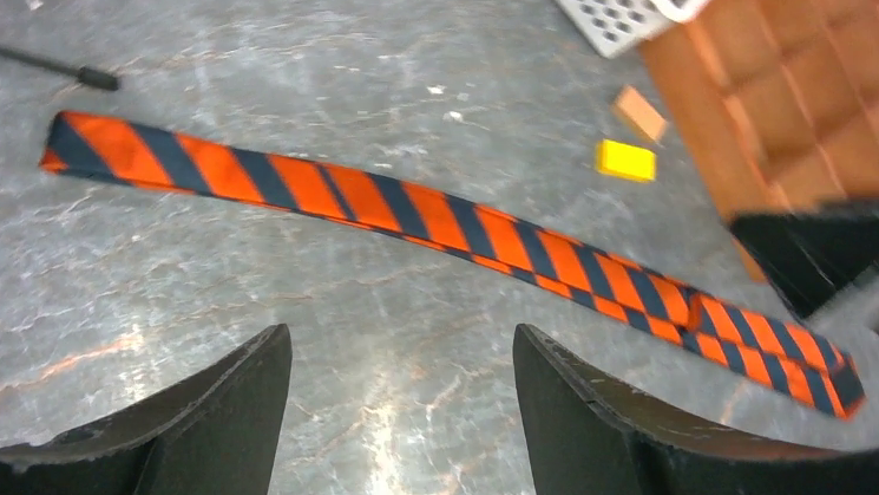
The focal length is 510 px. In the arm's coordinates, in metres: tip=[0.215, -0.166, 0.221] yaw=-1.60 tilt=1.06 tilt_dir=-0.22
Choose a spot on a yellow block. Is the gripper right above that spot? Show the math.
Yellow block: at (627, 161)
Going straight down, the gripper lands at: (305, 345)
Error right in the picture ~ 0.264 m
Error up in the picture ~ 0.153 m
Picture right, in the arm's axes = (cos(yaw), sin(yaw)) = (cos(-1.60), sin(-1.60)) = (-0.029, -1.000)
Picture up, in the arm's axes = (-sin(yaw), cos(yaw)) = (1.000, -0.029)
Move = error right * picture right + error up * picture up = 0.264 * (-0.029, -1.000) + 0.153 * (1.000, -0.029) = (0.145, -0.268) m
Target = tip + move = (0.215, -0.166) + (0.145, -0.268) = (0.360, -0.434) m
Distance to move = sqrt(0.145**2 + (-0.268)**2) = 0.305 m
Lined up (within 0.02 m)? 0.305 >= 0.02, so no
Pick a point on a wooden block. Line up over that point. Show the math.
Wooden block: at (634, 110)
Going straight down, the gripper lands at: (305, 345)
Error right in the picture ~ 0.274 m
Error up in the picture ~ 0.199 m
Picture right, in the arm's axes = (cos(yaw), sin(yaw)) = (cos(-1.60), sin(-1.60)) = (-0.029, -1.000)
Picture up, in the arm's axes = (-sin(yaw), cos(yaw)) = (1.000, -0.029)
Move = error right * picture right + error up * picture up = 0.274 * (-0.029, -1.000) + 0.199 * (1.000, -0.029) = (0.191, -0.280) m
Target = tip + move = (0.215, -0.166) + (0.191, -0.280) = (0.406, -0.446) m
Distance to move = sqrt(0.191**2 + (-0.280)**2) = 0.339 m
Already lined up (within 0.02 m)? 0.339 >= 0.02, so no
